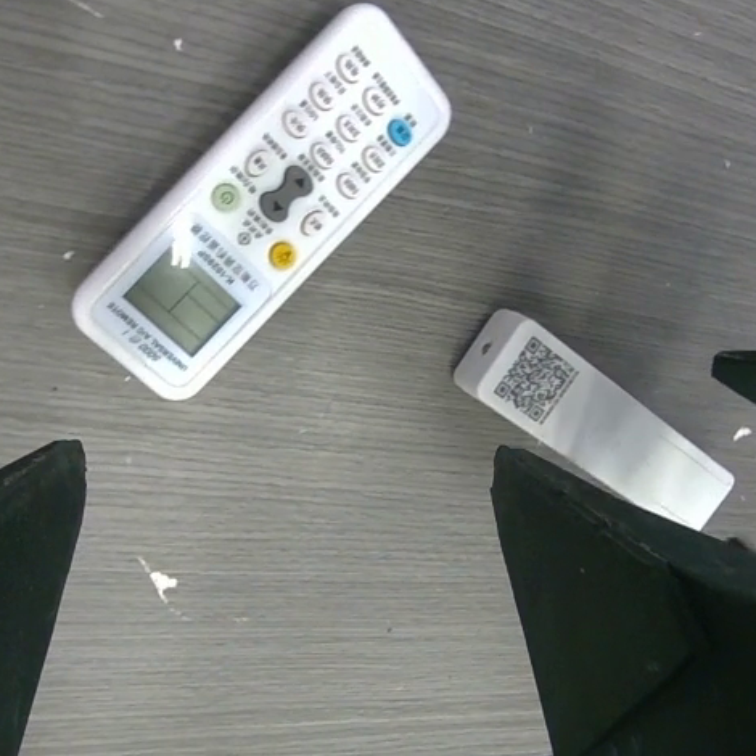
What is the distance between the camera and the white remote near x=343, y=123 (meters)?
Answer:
0.208 m
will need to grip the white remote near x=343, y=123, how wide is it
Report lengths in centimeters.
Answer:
4.8 cm
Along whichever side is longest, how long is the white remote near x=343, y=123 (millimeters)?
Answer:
129 mm
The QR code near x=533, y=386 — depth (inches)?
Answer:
10.3 in
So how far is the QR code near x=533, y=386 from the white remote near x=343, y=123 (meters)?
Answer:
0.122 m
